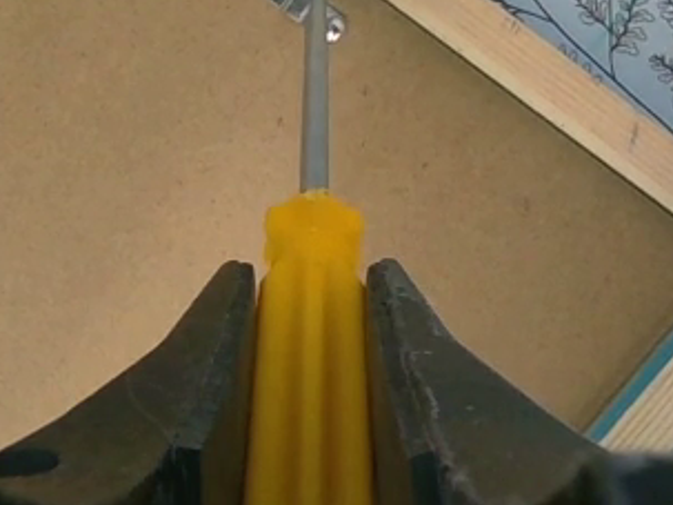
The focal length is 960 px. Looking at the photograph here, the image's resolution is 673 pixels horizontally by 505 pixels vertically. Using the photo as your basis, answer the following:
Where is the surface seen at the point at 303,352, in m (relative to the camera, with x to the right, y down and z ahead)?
(-0.004, 0.012, 0.122)

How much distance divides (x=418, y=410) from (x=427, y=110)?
156 millimetres

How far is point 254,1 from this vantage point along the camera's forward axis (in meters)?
0.235

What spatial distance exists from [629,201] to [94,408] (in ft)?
0.581

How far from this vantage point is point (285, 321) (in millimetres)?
126

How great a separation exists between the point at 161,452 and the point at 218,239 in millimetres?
173

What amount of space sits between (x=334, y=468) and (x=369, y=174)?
0.140 meters

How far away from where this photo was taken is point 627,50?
0.238 m

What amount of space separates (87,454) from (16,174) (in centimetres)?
18.7

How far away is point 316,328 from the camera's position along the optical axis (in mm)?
126

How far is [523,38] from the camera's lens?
0.722ft

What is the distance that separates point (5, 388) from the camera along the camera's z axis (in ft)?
0.865

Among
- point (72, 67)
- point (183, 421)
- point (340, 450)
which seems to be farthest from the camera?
point (72, 67)

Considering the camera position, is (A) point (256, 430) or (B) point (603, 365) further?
(B) point (603, 365)

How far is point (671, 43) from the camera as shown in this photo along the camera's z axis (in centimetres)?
23.7

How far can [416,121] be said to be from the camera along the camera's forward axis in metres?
0.238

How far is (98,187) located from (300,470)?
158 millimetres

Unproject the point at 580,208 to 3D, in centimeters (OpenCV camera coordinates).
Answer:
(6.0, -1.1, 23.9)

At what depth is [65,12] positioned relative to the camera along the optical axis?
9.42 inches

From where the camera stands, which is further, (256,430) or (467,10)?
(467,10)

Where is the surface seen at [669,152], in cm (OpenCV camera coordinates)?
(7.7, -2.3, 22.4)

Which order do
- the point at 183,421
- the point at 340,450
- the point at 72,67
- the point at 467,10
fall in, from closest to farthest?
the point at 183,421, the point at 340,450, the point at 467,10, the point at 72,67

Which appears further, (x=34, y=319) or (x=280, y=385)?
(x=34, y=319)
